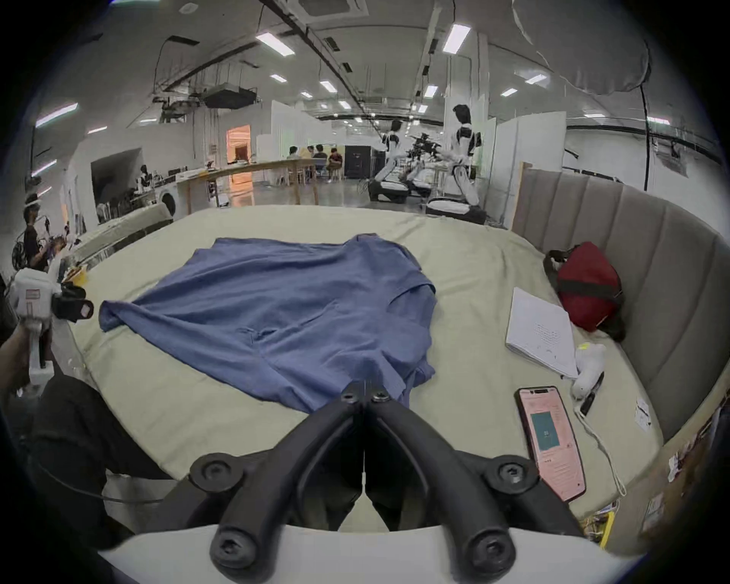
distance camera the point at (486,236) Roughly 30.7 in.
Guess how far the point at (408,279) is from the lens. Roughly 15.5 in.
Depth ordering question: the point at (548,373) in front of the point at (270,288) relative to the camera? Yep.
